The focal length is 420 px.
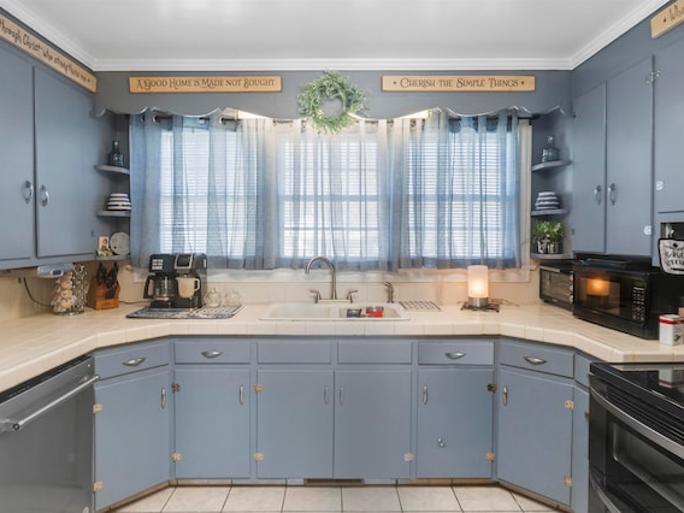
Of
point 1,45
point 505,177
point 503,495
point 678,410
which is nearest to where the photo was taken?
point 678,410

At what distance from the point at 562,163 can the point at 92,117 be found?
2.94m

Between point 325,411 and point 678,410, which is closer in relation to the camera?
point 678,410

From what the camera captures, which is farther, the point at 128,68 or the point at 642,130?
the point at 128,68

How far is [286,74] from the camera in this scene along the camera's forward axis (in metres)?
2.69

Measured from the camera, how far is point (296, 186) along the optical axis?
288 cm

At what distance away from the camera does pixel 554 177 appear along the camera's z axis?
283cm

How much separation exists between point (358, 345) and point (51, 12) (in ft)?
7.68

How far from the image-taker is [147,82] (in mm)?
2678

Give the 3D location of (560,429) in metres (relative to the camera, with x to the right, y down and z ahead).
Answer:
(1.10, 0.87, 2.13)

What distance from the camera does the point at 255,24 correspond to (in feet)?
7.38

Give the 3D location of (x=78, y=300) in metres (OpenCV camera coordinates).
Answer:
(-1.62, 0.27, 2.60)

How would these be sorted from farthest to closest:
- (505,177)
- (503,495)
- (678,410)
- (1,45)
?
1. (505,177)
2. (503,495)
3. (1,45)
4. (678,410)

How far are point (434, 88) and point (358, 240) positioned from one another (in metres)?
1.09

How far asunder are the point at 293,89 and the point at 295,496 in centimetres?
240

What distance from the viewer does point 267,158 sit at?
9.39 feet

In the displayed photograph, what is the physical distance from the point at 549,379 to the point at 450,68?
1.94 meters

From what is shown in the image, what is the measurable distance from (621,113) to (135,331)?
274 cm

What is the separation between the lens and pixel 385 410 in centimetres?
234

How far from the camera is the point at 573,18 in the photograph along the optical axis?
2.21 meters

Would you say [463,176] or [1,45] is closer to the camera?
[1,45]

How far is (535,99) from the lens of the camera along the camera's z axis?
2684 mm

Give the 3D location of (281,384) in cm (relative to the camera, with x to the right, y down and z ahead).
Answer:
(-33, 71, 233)
